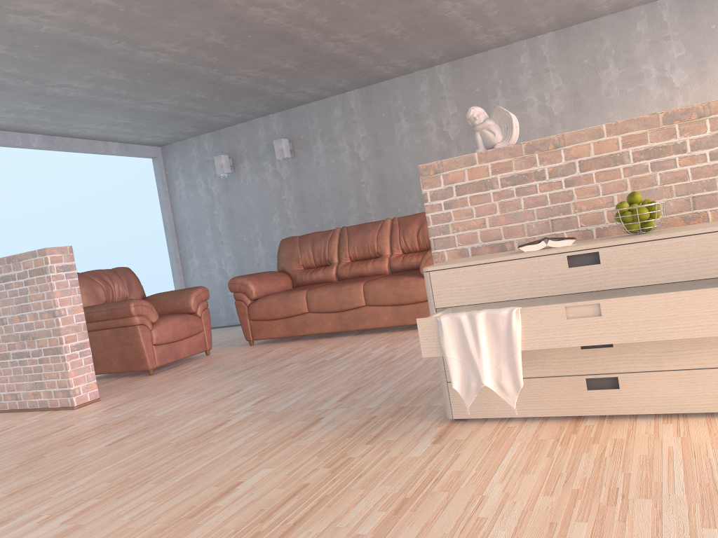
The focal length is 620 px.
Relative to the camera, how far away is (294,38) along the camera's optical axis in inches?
196

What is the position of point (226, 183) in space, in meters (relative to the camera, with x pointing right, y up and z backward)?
(-1.66, 1.08, -7.78)

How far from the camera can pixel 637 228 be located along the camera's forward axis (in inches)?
87.9

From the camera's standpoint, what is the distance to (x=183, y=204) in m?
8.12

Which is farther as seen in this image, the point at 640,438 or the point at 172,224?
the point at 172,224

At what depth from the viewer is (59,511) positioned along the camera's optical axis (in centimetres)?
215

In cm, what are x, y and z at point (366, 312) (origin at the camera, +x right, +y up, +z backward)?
(6, -36, -516)

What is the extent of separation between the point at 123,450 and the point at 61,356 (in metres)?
1.49

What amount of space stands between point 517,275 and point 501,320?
26 centimetres

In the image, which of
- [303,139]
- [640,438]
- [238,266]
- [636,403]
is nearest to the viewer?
[640,438]

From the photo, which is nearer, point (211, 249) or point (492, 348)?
point (492, 348)

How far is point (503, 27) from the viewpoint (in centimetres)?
557

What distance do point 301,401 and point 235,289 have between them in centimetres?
270

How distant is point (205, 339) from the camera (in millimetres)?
5527

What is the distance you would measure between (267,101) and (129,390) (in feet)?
11.9

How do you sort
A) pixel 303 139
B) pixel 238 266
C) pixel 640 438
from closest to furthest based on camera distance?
pixel 640 438
pixel 303 139
pixel 238 266

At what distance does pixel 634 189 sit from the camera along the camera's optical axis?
8.05ft

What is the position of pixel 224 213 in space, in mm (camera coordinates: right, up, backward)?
(-1694, 703, -7843)

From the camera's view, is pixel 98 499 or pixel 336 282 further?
pixel 336 282

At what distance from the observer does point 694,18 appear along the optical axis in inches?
214

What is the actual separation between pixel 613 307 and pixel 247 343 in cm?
450

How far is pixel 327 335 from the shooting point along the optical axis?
5570 mm

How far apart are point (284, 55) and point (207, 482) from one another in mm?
4090
